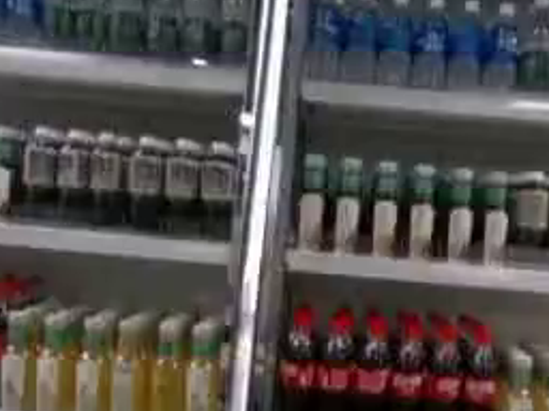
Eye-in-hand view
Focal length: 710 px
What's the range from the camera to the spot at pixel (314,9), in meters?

About 1.463 m.

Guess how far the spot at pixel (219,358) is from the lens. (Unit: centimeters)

The spot at pixel (219,358) sits about 137.1 cm away.

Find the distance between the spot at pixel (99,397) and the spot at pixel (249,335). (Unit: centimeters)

Roughly 34.1 cm in a straight line.

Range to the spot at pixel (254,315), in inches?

49.8 in, roughly.

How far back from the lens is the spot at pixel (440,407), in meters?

Approximately 1.326 m.

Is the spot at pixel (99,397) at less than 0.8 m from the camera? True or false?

False.

